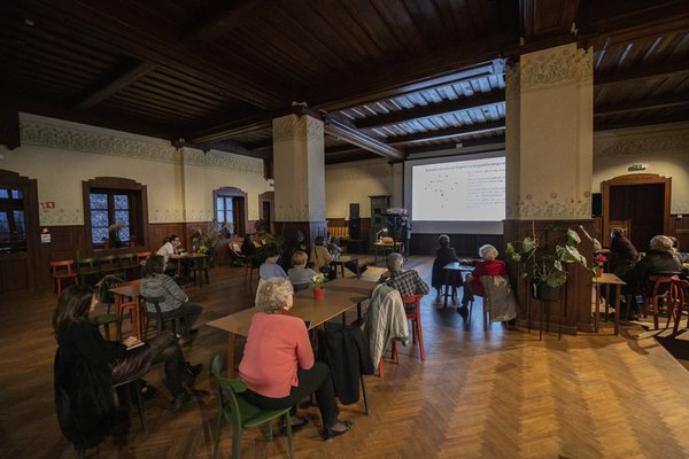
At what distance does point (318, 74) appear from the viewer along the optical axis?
518 cm

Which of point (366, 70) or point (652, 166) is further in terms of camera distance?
point (652, 166)

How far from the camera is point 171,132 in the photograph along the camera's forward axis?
27.1 ft

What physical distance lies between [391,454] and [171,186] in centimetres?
860

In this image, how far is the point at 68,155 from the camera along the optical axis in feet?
21.5

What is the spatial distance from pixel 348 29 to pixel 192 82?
2968mm

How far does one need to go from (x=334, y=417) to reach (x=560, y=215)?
338 cm

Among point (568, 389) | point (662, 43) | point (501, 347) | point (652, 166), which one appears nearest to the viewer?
point (568, 389)

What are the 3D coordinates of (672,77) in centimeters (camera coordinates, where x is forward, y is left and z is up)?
(539, -562, 261)

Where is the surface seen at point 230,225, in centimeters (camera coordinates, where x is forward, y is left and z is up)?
(992, 360, 13)

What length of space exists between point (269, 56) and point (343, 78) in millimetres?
1284

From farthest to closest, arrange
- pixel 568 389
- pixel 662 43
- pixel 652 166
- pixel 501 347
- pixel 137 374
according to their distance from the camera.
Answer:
pixel 652 166 > pixel 662 43 > pixel 501 347 > pixel 568 389 > pixel 137 374

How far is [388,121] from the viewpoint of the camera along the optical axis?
7.22 meters

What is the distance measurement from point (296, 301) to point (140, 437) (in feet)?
4.68

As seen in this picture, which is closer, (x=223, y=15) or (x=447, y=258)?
(x=223, y=15)

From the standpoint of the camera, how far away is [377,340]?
255 cm

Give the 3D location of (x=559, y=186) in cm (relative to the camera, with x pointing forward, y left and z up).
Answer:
(370, -253, 51)

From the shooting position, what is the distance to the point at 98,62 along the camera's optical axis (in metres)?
4.75

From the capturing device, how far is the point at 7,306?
17.5ft

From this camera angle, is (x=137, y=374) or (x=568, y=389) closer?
(x=137, y=374)

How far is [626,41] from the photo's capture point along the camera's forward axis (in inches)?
147

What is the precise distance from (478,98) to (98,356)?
665 cm

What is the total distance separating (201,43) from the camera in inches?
166
